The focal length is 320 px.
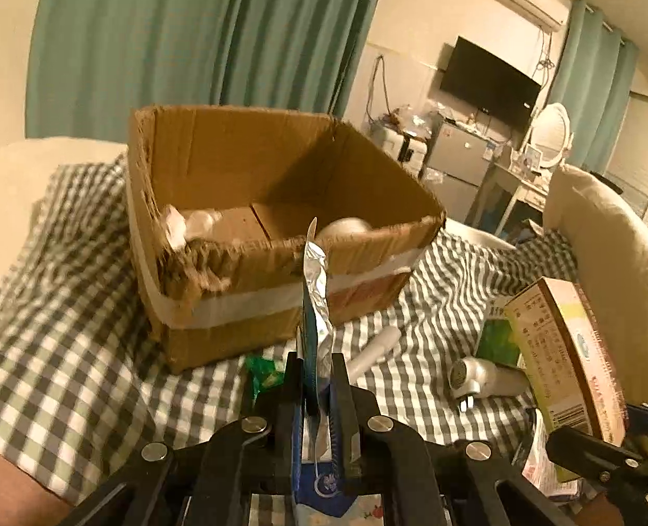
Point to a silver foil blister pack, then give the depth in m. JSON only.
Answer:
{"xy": [317, 300], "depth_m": 0.097}

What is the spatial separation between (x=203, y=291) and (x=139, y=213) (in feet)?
0.252

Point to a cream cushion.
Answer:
(626, 290)

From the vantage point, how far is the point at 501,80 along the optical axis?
169.6 centimetres

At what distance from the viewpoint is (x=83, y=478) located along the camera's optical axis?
3.99 inches

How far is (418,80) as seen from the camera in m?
1.830

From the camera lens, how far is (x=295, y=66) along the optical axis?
187.0 centimetres

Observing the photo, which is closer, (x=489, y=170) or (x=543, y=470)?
(x=543, y=470)

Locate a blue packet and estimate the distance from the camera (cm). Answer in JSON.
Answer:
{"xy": [329, 508], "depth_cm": 16.6}

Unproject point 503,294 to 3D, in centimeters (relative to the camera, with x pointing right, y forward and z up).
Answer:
(31.5, 49.7, -5.1)

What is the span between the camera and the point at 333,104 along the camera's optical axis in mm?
1997

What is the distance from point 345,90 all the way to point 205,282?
2.111 meters

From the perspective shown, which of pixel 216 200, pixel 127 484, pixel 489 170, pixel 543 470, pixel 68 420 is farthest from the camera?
pixel 489 170

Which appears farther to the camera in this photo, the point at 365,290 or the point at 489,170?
the point at 489,170

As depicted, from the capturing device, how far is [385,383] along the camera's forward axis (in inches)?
11.45

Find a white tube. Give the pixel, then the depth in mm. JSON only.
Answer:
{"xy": [374, 350], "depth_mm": 305}

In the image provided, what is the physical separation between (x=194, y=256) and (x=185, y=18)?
175.9 cm

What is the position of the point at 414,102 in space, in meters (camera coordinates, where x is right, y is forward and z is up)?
(0.609, 1.904, 1.084)

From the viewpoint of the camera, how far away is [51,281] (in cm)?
19.5

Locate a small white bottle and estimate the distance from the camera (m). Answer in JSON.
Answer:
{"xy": [481, 375], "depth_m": 0.285}

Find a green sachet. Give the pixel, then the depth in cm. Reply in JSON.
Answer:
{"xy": [263, 375], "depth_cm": 24.9}

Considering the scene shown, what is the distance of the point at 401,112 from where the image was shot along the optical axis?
1757 millimetres

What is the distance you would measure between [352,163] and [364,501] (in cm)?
37.6
